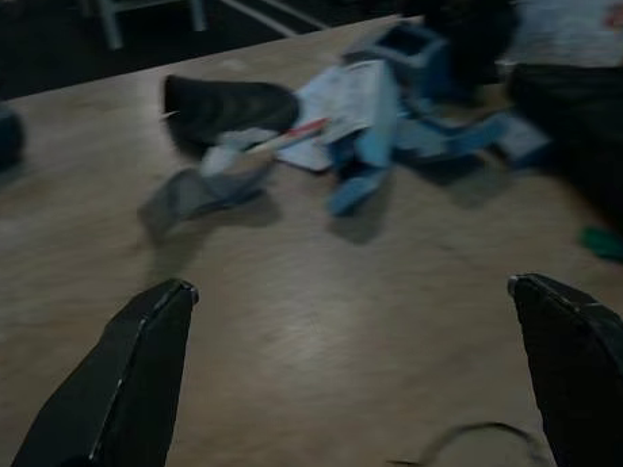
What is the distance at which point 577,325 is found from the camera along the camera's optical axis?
0.084m

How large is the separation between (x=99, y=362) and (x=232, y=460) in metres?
0.133

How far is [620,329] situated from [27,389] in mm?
223

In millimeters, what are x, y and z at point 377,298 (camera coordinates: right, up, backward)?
(31, -31, -259)

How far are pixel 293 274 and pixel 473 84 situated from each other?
0.235 meters

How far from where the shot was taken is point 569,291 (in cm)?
9.3

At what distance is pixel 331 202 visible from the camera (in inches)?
12.35

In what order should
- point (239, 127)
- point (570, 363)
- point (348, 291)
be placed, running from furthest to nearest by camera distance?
1. point (239, 127)
2. point (348, 291)
3. point (570, 363)

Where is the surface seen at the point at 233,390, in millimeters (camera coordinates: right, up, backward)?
(-31, -62, -220)

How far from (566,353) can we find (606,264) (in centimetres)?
21.1

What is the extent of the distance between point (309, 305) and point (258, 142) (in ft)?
0.425

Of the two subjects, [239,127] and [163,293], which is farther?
[239,127]

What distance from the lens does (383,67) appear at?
0.409 meters

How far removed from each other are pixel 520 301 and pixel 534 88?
0.288m

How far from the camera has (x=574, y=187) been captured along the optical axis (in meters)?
0.326

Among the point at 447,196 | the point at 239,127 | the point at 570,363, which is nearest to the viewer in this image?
the point at 570,363

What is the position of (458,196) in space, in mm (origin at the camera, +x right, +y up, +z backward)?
(87, 21, -325)

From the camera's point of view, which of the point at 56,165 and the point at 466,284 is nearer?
the point at 466,284

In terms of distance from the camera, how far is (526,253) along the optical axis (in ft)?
0.916

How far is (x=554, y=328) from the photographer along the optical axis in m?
0.091

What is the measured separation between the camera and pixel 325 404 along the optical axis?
213 mm

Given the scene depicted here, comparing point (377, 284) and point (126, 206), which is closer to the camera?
point (377, 284)

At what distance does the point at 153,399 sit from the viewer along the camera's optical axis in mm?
83
